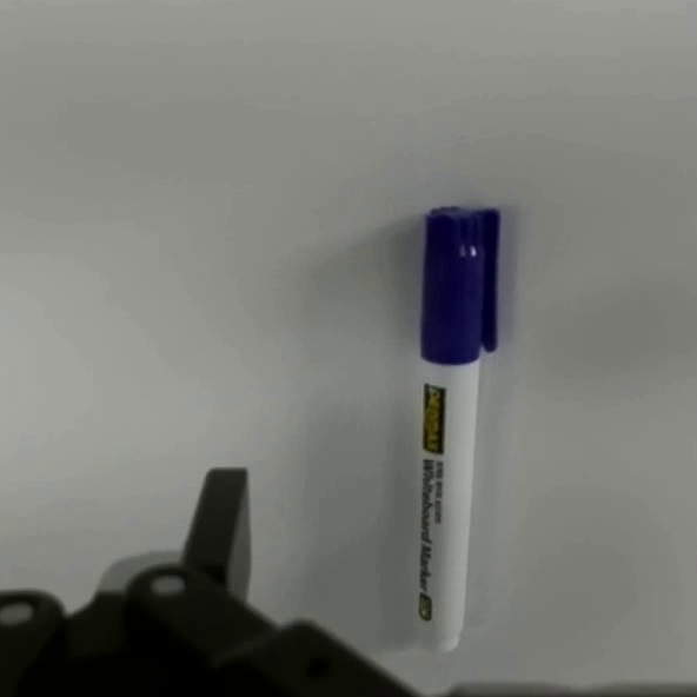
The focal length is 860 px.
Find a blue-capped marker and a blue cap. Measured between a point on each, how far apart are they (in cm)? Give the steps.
Blue-capped marker: pixel (457, 333), depth: about 21.9 cm
Blue cap: pixel (463, 231), depth: about 20.9 cm
Offset across the image: about 2.4 cm
Depth offset = 21.9 - 20.9 = 1.0 cm
Straight-line distance = sqrt(offset across the image^2 + depth offset^2) = sqrt(2.4^2 + 1.0^2) = 2.6 cm
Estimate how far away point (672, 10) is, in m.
0.198
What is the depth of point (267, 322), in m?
0.236
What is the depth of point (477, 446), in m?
0.247
